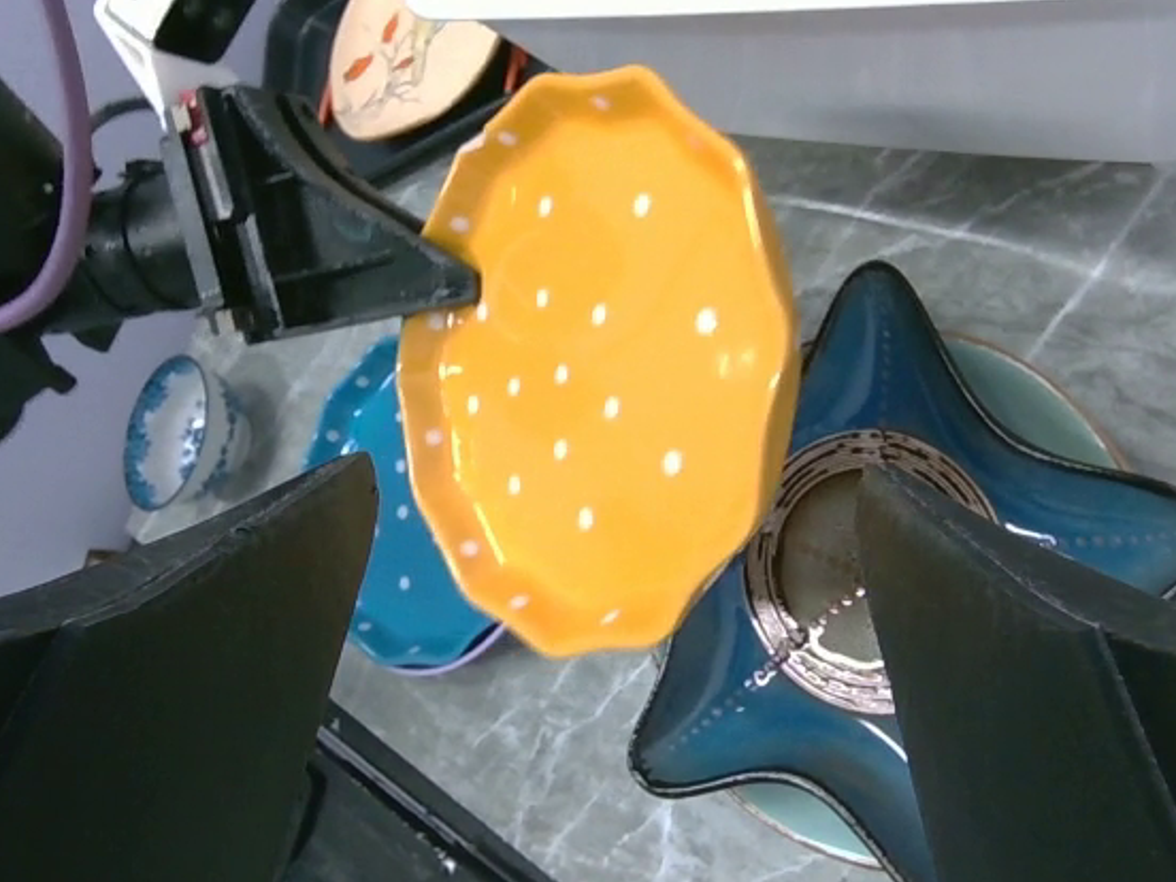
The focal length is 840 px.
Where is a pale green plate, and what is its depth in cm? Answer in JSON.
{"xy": [1030, 399], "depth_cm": 29.3}
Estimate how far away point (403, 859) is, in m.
0.470
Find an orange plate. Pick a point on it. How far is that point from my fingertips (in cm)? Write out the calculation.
Where the fingertips would meet: pixel (608, 479), depth ≈ 14.9 cm
Orange plate: pixel (603, 358), depth ≈ 28.7 cm
Forward = object depth − fingertip depth = 28.7 − 14.9 = 13.8 cm
Right of the fingertips ≈ -0.6 cm
Down from the fingertips ≈ -2.4 cm
Distance = √(forward² + right² + down²) = √(13.8² + (-0.6)² + (-2.4)²) = 14.0 cm
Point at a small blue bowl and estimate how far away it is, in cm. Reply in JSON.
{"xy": [169, 433], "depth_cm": 65.7}
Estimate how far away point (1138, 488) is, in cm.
24.8
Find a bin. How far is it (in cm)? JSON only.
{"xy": [897, 60], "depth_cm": 28.3}
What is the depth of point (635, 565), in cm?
27.2
